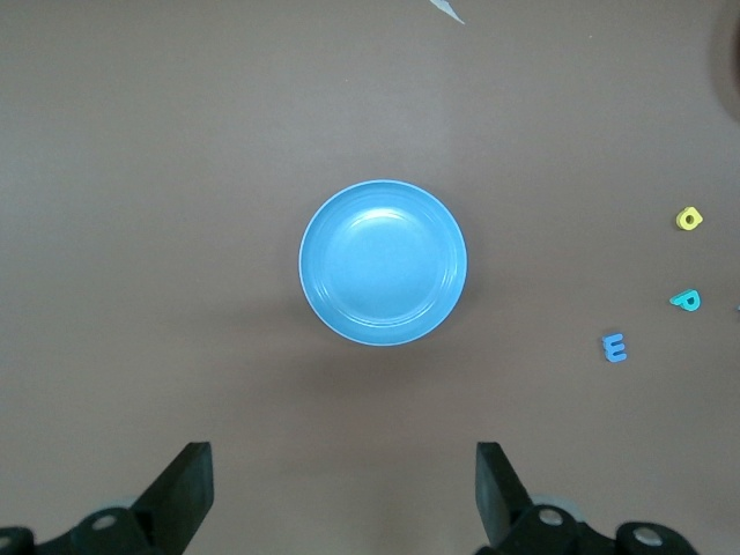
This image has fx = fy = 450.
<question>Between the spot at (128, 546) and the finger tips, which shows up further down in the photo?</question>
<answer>The spot at (128, 546).</answer>
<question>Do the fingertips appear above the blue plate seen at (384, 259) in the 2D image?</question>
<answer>No.</answer>
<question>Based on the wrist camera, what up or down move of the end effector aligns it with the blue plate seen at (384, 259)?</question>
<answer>2.2 in up.</answer>
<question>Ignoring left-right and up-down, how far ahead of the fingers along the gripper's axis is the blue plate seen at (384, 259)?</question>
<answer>~15.3 in.</answer>
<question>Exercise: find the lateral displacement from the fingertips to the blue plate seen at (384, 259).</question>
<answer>0.9 in right.</answer>
